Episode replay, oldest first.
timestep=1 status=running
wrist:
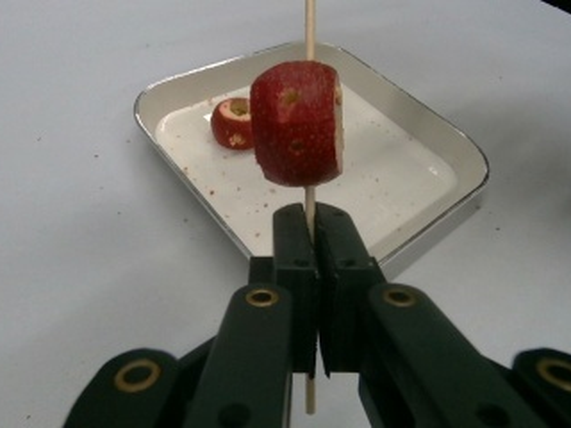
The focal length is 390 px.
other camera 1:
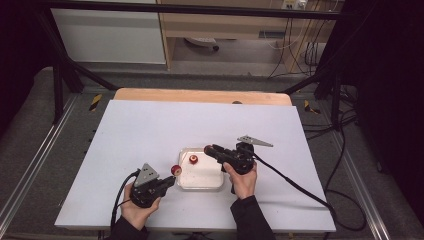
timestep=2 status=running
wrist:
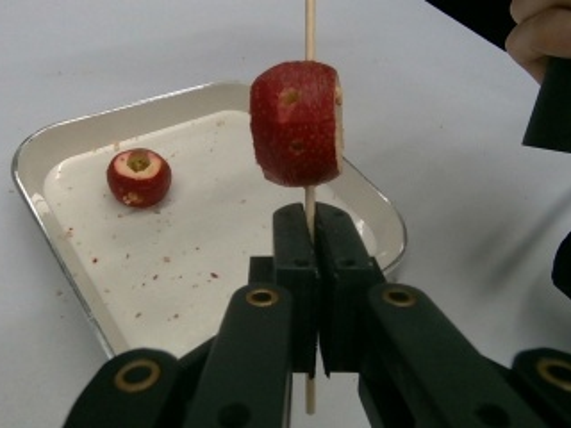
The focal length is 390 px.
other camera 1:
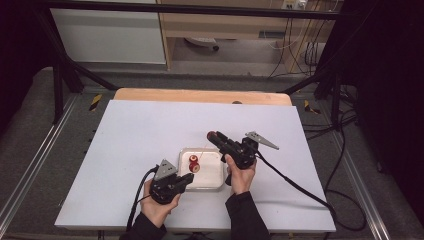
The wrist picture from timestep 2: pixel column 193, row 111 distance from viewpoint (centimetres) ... 23.3
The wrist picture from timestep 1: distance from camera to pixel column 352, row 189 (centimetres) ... 20.4
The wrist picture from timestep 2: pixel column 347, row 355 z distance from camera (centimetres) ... 7.2
